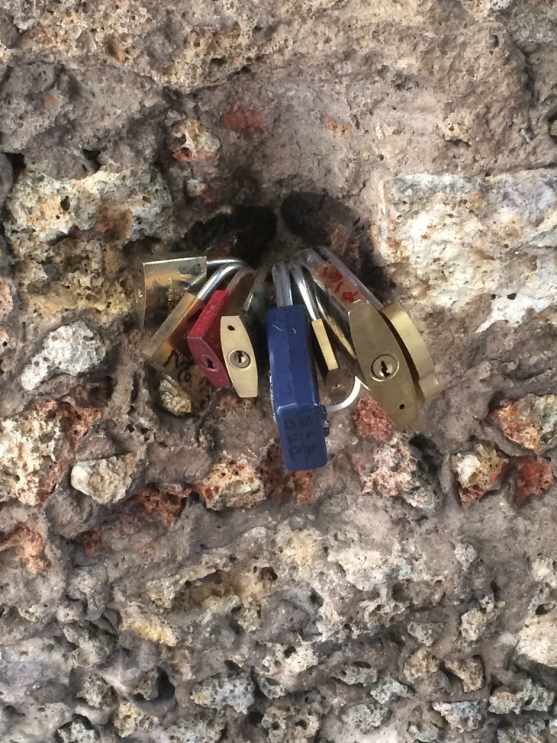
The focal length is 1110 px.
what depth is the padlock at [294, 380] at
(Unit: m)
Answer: about 0.434m
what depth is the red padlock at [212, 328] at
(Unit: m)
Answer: about 0.445m
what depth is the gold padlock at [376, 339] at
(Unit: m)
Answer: about 0.435m
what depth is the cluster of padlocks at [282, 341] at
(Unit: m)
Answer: about 0.442m
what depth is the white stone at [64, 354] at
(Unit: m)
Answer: about 0.469m
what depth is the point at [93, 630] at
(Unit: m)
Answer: about 0.518m
